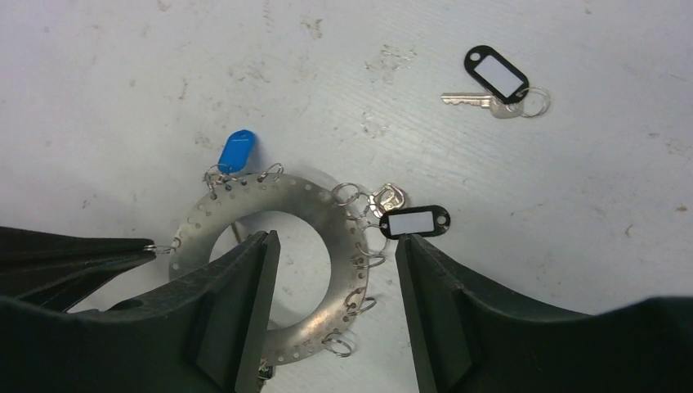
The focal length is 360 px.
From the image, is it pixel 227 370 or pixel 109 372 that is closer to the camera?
pixel 109 372

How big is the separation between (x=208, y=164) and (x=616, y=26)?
0.31 meters

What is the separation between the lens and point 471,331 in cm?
6.9

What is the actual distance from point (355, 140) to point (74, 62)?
0.31m

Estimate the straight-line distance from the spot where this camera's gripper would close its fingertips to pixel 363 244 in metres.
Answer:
0.11

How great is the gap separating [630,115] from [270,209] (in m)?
0.24

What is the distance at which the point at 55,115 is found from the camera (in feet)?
1.20

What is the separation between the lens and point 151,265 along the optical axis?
325mm

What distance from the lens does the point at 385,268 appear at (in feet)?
0.85

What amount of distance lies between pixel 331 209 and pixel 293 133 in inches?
2.84

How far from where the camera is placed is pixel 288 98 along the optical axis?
28.4 cm

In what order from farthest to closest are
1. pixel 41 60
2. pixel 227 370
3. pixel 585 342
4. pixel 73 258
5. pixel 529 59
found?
pixel 41 60, pixel 529 59, pixel 73 258, pixel 227 370, pixel 585 342

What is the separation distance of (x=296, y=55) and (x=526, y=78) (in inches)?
6.68

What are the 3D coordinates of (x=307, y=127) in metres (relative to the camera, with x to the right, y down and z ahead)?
(-0.028, -0.054, 0.279)

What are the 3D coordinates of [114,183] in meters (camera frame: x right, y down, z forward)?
(-0.221, -0.012, 0.340)

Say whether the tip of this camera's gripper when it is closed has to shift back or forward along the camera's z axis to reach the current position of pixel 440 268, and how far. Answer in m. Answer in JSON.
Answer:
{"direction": "back", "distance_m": 0.049}

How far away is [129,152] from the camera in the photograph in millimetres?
334

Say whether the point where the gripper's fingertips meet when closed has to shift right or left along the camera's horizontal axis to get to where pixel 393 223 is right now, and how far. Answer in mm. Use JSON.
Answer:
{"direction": "right", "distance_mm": 38}

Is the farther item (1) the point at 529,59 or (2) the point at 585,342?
(1) the point at 529,59

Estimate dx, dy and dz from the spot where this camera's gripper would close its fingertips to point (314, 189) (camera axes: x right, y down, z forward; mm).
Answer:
(-18, -23, 102)

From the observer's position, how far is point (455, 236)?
0.801ft

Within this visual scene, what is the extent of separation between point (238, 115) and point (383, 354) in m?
0.22

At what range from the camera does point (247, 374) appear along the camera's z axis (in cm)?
10.7

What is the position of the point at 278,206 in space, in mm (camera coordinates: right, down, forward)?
(-46, 8, 251)

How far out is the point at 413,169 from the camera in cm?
25.3

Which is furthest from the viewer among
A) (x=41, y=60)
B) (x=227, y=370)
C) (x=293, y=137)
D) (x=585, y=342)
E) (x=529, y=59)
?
(x=41, y=60)

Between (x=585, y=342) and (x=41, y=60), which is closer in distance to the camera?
(x=585, y=342)
